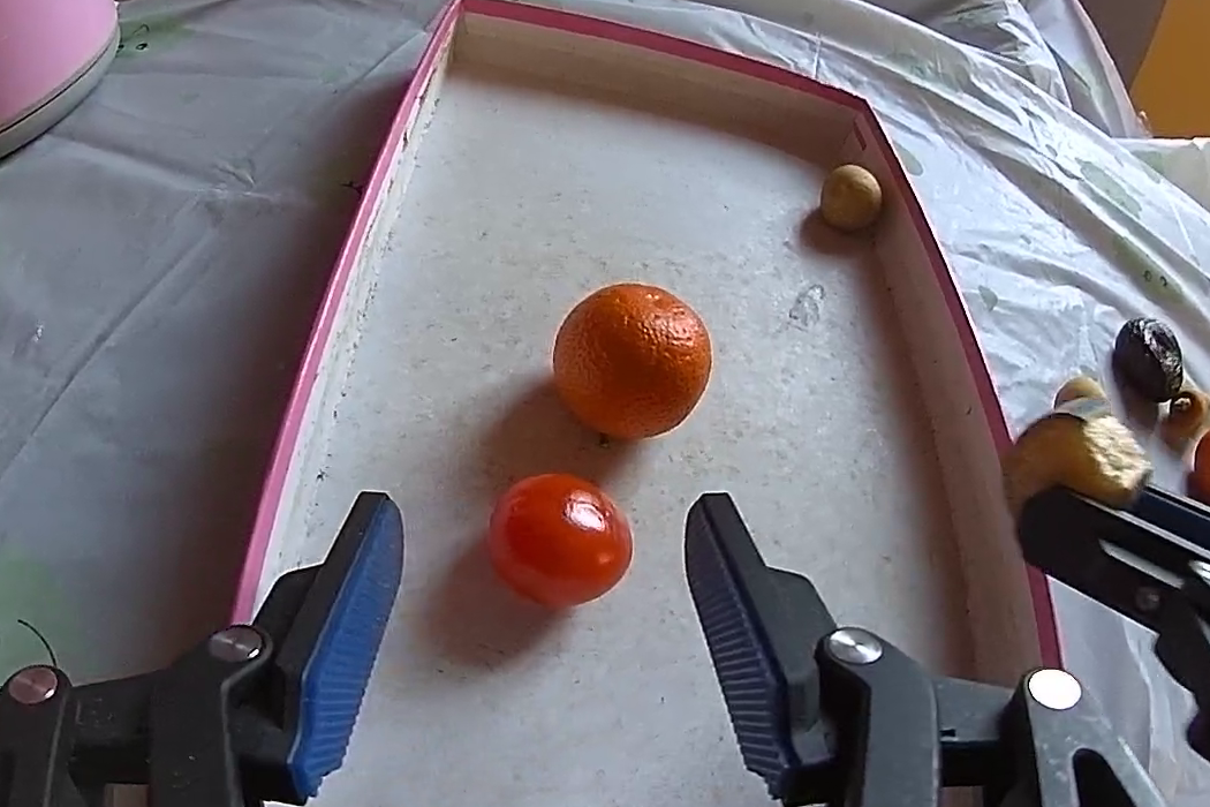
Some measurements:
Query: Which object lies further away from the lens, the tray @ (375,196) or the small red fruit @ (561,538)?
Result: tray
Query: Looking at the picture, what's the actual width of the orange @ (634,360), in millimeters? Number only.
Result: 38
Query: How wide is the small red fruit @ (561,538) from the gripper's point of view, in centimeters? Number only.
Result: 3.1
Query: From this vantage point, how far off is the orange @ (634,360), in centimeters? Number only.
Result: 16.1
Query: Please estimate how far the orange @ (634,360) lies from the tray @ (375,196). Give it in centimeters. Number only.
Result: 8.6
